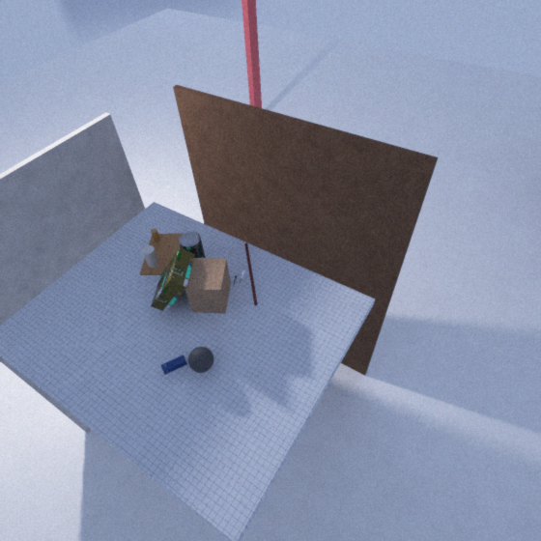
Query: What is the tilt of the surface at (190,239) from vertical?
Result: 88°
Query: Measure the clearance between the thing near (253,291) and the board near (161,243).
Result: 21.1 centimeters
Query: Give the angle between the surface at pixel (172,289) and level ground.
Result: 90°
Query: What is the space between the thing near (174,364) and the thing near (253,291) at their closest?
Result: 24.8 centimeters
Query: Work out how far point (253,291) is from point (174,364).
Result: 31.7 centimeters
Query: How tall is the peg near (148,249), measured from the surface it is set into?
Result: 6.4 centimeters
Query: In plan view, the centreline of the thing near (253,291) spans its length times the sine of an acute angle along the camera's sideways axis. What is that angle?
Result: 6°
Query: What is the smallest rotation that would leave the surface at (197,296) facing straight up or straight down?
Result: 90°
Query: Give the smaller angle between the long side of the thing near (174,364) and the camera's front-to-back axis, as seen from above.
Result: 65°
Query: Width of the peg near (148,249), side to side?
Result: 3.7 centimeters
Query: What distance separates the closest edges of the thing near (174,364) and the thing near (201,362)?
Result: 1.2 centimeters
